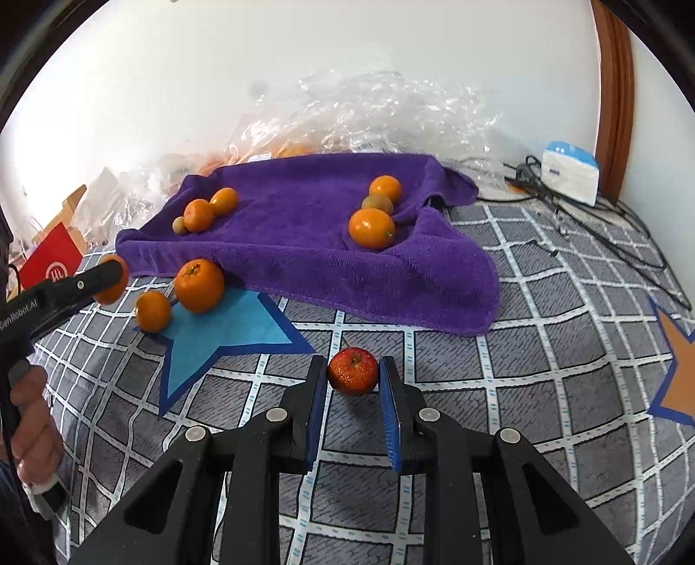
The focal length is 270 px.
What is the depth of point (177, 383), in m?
0.143
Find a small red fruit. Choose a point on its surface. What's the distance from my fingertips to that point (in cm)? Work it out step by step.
Where the fingertips would meet: at (354, 369), depth ≈ 12.9 cm
Small red fruit: at (353, 369), depth ≈ 11.0 cm
Ahead = object depth - fingertip depth = 11.0 - 12.9 = -1.9 cm
Right of the fingertips ≈ -0.1 cm
Down from the fingertips ≈ -0.6 cm
Total distance = √(ahead² + right² + down²) = √((-1.9)² + (-0.1)² + (-0.6)²) = 2.0 cm
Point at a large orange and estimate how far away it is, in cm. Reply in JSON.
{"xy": [199, 283], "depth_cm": 17.1}
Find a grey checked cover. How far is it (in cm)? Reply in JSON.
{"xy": [570, 363], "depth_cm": 11.3}
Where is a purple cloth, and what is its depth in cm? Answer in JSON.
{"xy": [276, 256], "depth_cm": 16.5}
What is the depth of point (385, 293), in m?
0.153
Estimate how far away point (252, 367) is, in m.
0.151
